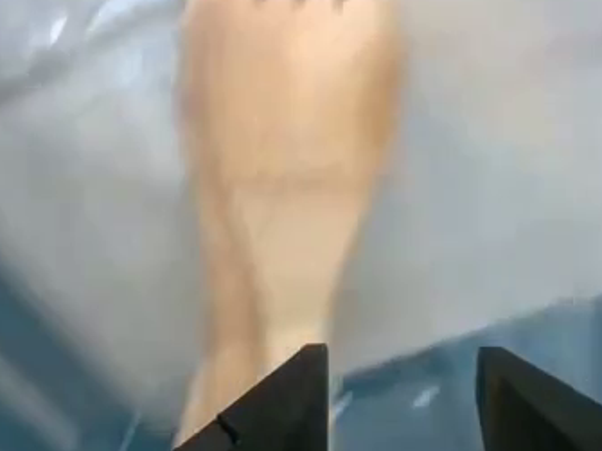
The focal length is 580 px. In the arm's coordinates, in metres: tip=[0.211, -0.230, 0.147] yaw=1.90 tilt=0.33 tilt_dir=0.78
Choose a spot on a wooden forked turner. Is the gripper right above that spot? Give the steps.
Wooden forked turner: pixel (284, 142)
Going straight down, the gripper lands at: (325, 124)
Offset right in the image ≈ -0.015 m
Offset up in the image ≈ -0.006 m
Image right, in the arm's axes = (cos(yaw), sin(yaw)) = (cos(1.90), sin(1.90)) = (-0.323, 0.946)
Image up, in the arm's axes = (-sin(yaw), cos(yaw)) = (-0.946, -0.323)
Move = offset right * image right + offset up * image up = -0.015 * (-0.323, 0.946) + (-0.006) * (-0.946, -0.323) = (0.011, -0.012) m
Target = tip + move = (0.211, -0.230) + (0.011, -0.012) = (0.222, -0.242) m
Length of the move = sqrt(0.011^2 + (-0.012)^2) = 0.016 m
Lined up (within 0.02 m)? 0.016 < 0.02, so yes
